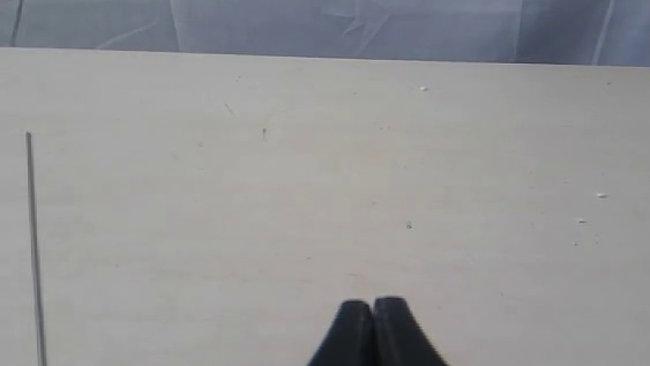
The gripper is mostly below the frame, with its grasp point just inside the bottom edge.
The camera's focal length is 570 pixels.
1. From fingertips to the skewer at 35,270, what's the distance? Use a full sentence.
Right now, the skewer at 35,270 is 0.324 metres from the gripper tips.
